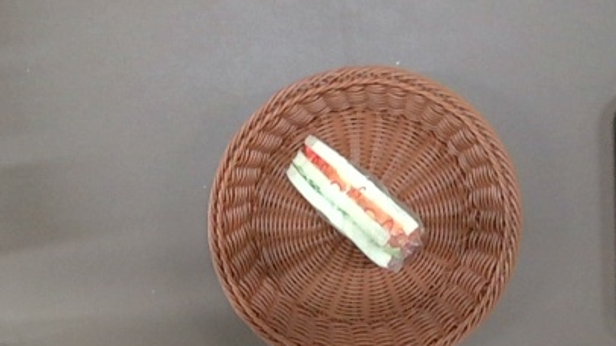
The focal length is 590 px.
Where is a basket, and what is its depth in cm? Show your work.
Pixel: (343, 314)
Endpoints: (210, 220), (519, 220)
Apparent size = 519 - 210 = 309 px
Real size ≈ 29.0 cm
Depth = focal length * real size / apparent size = 590 * 29.0 / 309 = 55.4 cm
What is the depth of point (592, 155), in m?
0.594
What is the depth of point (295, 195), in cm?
58.7
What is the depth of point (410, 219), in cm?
48.0
